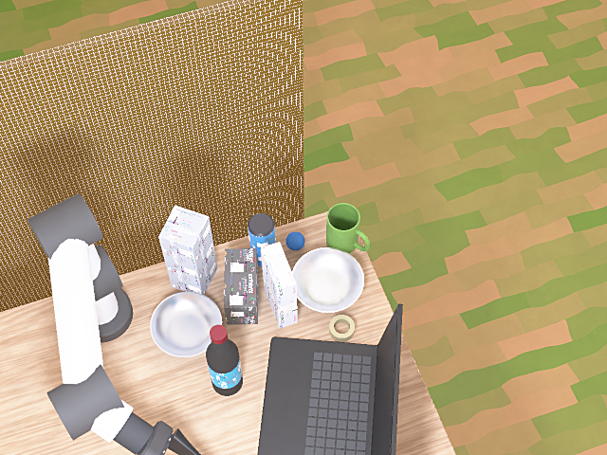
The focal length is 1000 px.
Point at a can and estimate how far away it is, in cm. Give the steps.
Location: (261, 233)
Opposite edges: (249, 240), (274, 238)
Apparent size = √((274 − 249)² + (240 − 238)²) = 25 px
Actual size ≈ 4.8 cm
Depth = focal length × actual size ÷ apparent size = 1000 × 4.8 ÷ 25 = 192.0 cm
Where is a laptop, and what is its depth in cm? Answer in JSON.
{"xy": [332, 396], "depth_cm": 190.7}
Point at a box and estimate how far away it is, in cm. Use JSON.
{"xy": [279, 284], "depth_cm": 184.9}
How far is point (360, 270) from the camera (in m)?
2.019
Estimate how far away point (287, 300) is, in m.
1.895
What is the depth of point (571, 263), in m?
2.879
